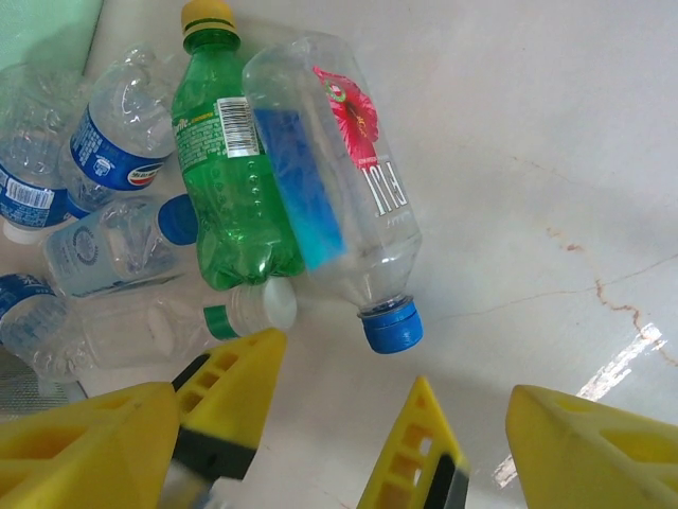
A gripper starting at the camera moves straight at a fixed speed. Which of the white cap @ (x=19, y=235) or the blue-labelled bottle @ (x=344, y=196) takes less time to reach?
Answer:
the blue-labelled bottle
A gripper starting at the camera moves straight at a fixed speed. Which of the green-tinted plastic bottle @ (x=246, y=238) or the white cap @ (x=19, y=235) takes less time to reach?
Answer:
the green-tinted plastic bottle
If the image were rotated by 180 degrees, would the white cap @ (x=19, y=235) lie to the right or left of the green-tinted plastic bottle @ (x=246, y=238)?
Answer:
right
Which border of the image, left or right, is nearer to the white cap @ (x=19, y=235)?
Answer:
left
